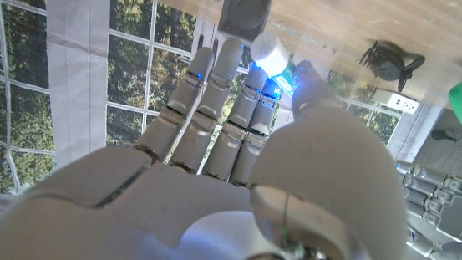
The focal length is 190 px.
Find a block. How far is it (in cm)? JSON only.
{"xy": [246, 10], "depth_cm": 22.0}
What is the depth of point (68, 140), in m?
0.611
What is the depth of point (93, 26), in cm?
51.9
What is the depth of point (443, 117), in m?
1.530
